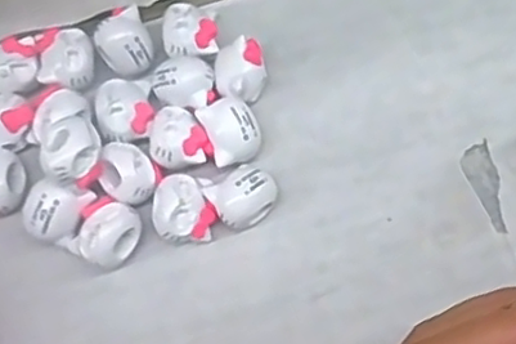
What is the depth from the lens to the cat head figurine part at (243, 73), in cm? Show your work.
Opposite edges: (244, 35), (244, 101)
Real size across the line of sight ≈ 2.7 cm
Size in the image = 101 − 35 = 66 px
Focal length ≈ 760 px
Depth = focal length × real size / size in the image = 760 × 2.7 / 66 = 31.1 cm
